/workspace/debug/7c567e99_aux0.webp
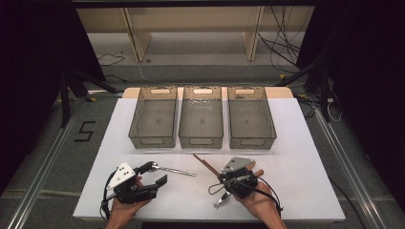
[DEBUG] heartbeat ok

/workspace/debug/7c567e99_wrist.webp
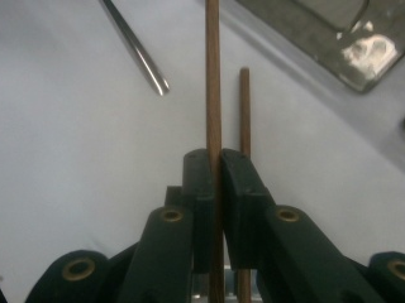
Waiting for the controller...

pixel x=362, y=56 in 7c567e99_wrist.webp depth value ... 177 mm
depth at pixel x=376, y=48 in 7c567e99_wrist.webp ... 169 mm
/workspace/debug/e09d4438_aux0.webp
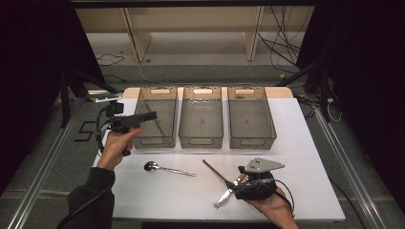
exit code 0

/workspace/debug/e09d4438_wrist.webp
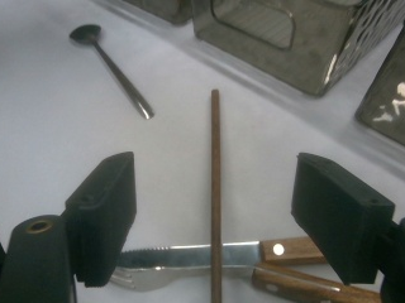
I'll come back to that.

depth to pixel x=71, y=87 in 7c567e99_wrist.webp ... 186 mm
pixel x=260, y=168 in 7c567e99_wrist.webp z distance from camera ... 171 mm
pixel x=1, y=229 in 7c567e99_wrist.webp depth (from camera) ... 144 mm
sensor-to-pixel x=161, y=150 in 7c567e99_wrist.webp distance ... 171 mm
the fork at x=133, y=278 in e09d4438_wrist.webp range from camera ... 156 mm
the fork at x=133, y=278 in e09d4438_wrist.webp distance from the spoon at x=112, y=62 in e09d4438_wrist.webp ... 210 mm
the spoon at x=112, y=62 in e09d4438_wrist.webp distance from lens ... 276 mm
